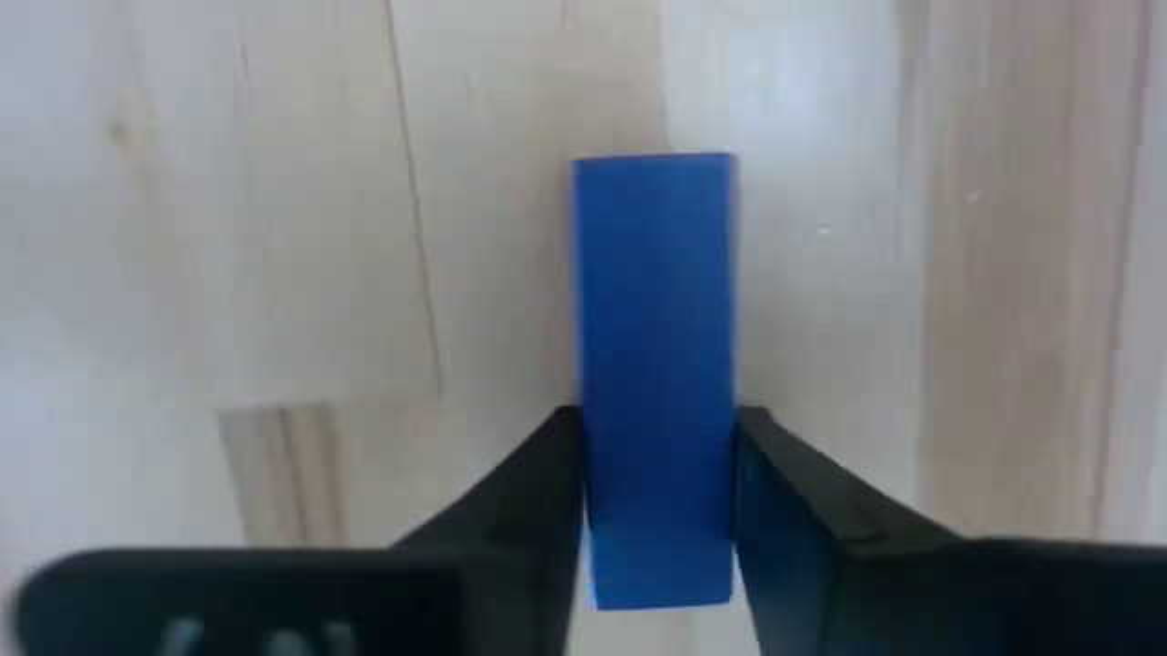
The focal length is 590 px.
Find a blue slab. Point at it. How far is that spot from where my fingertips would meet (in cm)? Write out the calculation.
Where the fingertips would meet: at (648, 431), depth ≈ 10.9 cm
Blue slab: at (653, 201), depth ≈ 8.7 cm
Forward = object depth - fingertip depth = 8.7 - 10.9 = -2.2 cm
Right of the fingertips ≈ -0.1 cm
Down from the fingertips ≈ -3.8 cm
Straight-line distance = sqrt(forward^2 + right^2 + down^2) = sqrt((-2.2)^2 + (-0.1)^2 + (-3.8)^2) = 4.4 cm
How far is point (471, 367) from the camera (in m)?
0.105
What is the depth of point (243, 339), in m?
0.105
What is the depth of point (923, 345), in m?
0.101
